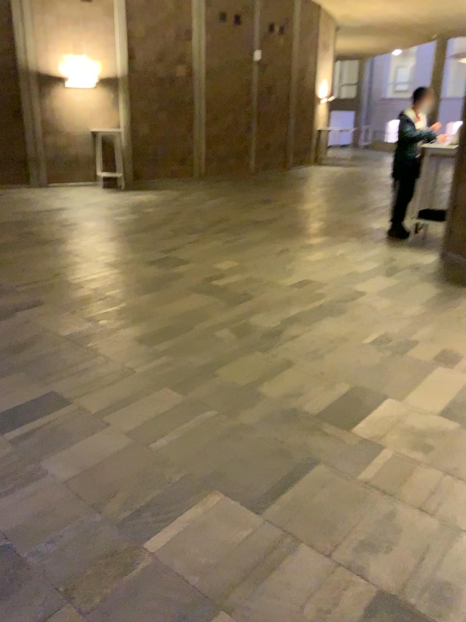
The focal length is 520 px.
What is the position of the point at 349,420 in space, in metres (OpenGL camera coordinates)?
(0.60, -0.59, -2.63)

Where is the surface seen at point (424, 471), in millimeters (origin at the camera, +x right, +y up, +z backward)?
(845, -732, -2262)

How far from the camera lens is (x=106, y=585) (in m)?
1.68

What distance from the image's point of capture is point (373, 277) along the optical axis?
4965 millimetres

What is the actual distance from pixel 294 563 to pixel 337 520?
288 millimetres

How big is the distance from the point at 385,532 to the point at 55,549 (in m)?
1.20

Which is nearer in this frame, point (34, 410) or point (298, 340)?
point (34, 410)

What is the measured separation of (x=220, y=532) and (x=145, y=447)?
0.63 m

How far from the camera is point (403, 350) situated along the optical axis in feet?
11.3

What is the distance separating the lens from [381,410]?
2.72 m

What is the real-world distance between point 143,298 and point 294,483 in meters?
2.45

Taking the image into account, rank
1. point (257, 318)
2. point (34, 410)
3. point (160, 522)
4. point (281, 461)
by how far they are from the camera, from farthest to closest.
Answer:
point (257, 318) → point (34, 410) → point (281, 461) → point (160, 522)

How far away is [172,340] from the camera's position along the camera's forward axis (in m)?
3.52

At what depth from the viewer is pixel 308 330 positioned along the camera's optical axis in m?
3.70

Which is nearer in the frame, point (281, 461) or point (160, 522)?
point (160, 522)

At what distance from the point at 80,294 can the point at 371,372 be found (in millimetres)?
2502

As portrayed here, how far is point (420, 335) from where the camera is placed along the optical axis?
3.67 meters

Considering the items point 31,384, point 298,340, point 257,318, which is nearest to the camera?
point 31,384

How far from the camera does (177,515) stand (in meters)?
1.99

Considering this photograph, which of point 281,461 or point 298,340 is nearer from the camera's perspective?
point 281,461

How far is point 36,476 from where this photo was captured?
2176mm

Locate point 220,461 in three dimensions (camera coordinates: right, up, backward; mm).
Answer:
(-50, -704, -2309)

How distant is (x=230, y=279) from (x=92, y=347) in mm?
1745
